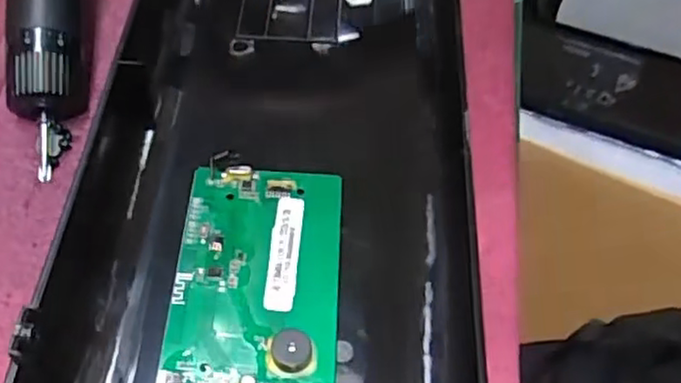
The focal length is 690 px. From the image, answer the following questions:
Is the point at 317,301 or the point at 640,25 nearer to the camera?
the point at 317,301

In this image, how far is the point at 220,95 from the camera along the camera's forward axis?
443 mm

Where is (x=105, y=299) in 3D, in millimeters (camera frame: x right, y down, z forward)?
(-88, 40, 246)

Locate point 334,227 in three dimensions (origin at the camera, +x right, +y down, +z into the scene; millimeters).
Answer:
(-3, 14, 272)

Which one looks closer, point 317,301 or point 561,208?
point 317,301

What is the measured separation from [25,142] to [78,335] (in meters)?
0.11

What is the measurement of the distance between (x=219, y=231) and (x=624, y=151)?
81.5 cm

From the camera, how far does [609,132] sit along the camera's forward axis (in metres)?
1.01

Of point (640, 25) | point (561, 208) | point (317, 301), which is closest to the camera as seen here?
point (317, 301)

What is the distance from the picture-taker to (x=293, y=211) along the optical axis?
0.888ft

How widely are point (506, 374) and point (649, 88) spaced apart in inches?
32.35

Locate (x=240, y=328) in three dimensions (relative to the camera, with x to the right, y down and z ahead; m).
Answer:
(-0.036, 0.049, 0.239)

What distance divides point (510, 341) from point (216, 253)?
112mm

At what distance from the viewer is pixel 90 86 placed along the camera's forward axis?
1.013 feet

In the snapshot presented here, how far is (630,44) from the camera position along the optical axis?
95.3 centimetres

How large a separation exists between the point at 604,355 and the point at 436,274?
230mm

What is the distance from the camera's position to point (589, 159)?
0.95 m

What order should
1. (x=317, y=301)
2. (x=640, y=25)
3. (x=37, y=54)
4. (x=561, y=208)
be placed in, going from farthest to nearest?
(x=640, y=25) > (x=561, y=208) > (x=37, y=54) > (x=317, y=301)

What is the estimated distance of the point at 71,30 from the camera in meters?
0.30

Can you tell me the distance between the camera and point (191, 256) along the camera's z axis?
0.837ft

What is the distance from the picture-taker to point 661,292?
0.61m

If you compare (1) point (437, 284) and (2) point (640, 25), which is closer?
(1) point (437, 284)

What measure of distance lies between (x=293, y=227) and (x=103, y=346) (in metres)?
0.08
